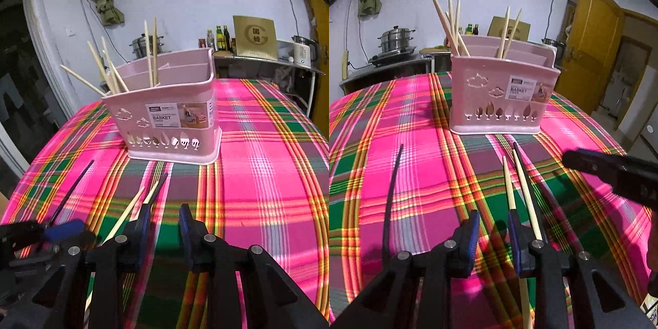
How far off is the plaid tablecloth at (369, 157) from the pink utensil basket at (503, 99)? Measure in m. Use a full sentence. The estimated distance from the plaid tablecloth at (369, 157) to the pink utensil basket at (503, 99) is 0.198 meters.
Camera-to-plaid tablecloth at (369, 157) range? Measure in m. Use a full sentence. The camera sees the plaid tablecloth at (369, 157) at a depth of 0.160 meters.
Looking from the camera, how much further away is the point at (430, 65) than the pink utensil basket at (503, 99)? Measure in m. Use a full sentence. The depth of the point at (430, 65) exceeds that of the pink utensil basket at (503, 99) by 0.653 meters.
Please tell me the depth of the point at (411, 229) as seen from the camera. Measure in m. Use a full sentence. The picture puts the point at (411, 229) at a depth of 0.116 meters.
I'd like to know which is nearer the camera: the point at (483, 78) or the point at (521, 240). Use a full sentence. For the point at (483, 78) versus the point at (521, 240), closer to the camera is the point at (521, 240).
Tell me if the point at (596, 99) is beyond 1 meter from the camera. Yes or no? yes
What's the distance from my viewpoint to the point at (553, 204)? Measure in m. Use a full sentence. Measured from the camera, the point at (553, 204) is 0.158 meters away.
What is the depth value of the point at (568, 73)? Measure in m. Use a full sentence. The point at (568, 73) has a depth from the camera of 1.217 meters.
